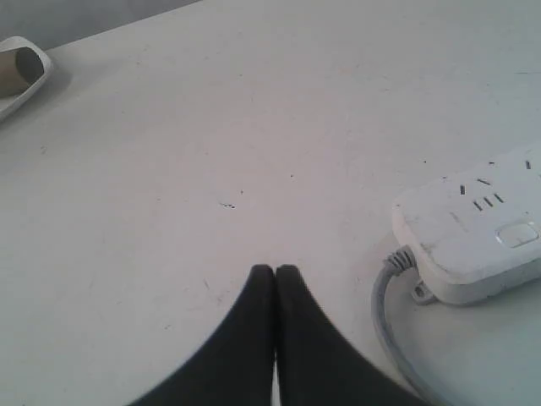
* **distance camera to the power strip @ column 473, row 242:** 20.2 cm
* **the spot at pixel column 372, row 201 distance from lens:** 27.9 cm
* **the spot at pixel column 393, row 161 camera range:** 30.2 cm
